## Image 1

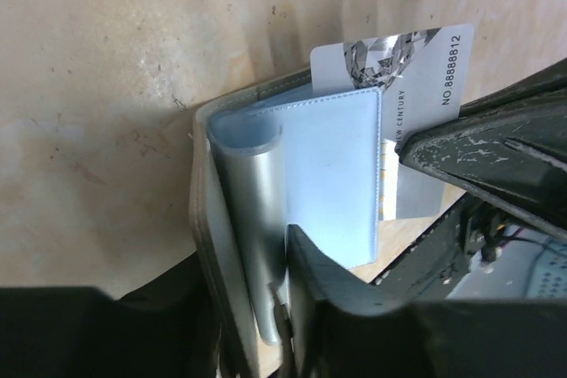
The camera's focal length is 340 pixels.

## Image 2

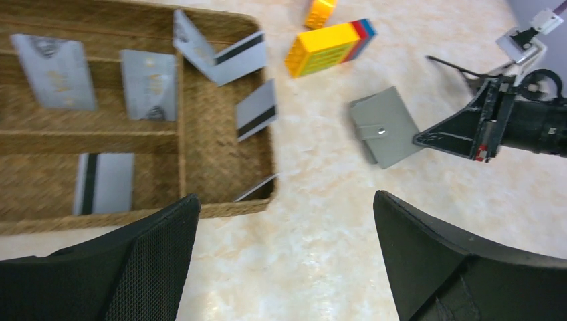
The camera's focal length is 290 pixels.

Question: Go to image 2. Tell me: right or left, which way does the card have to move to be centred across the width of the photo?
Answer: Right

